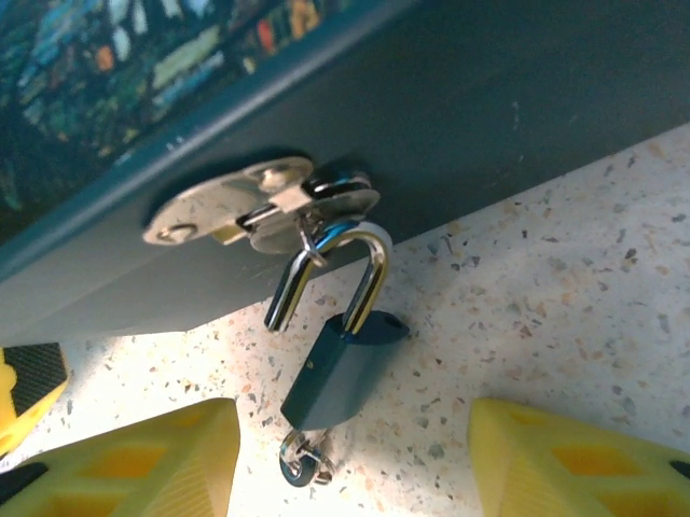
If a marble started at the painted box located at <518, 119> and rolled straight toward the right edge of the photo, would it cross the photo's centre line?
no
With only the camera's flash lighting them and equally reflective surfaces, which should I tell someone will look dimmer, the metal hasp located at <253, 205> or the key located at <305, 461>?
the key
